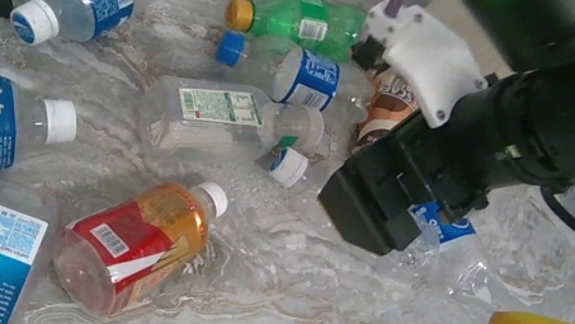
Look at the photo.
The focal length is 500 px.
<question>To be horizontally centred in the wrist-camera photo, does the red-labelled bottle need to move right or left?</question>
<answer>right</answer>
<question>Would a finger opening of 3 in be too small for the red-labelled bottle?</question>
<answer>Nope.</answer>
